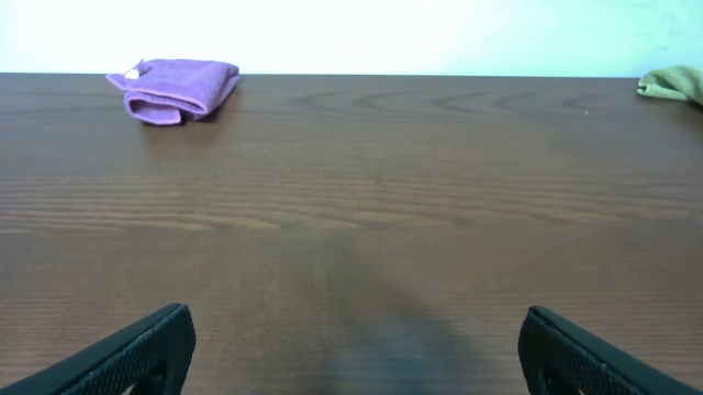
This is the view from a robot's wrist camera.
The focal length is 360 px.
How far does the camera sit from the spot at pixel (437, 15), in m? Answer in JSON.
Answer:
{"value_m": 0.565}
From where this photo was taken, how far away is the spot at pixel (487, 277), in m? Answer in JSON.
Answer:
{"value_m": 0.289}
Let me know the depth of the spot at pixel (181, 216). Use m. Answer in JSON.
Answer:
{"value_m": 0.331}
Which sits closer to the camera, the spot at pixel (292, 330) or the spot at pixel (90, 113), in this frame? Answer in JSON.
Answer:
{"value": "spot at pixel (292, 330)"}
